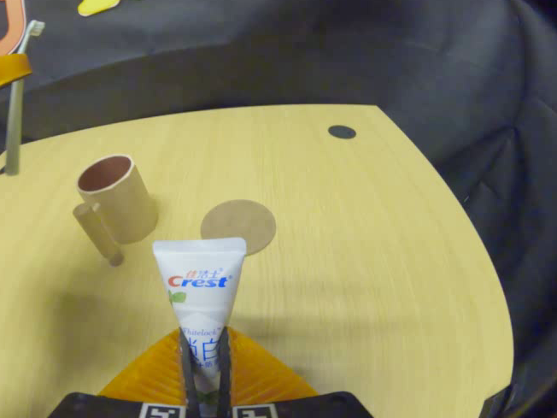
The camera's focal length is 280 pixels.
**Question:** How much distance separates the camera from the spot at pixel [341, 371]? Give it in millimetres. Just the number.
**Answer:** 211

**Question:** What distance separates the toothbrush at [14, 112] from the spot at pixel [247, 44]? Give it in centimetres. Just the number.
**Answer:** 49.3

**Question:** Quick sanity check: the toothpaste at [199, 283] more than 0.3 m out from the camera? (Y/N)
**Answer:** N

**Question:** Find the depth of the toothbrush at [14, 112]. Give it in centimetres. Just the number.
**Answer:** 10.3

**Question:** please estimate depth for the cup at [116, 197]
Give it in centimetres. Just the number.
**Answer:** 25.7

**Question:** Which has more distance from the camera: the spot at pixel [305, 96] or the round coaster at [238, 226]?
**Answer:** spot at pixel [305, 96]

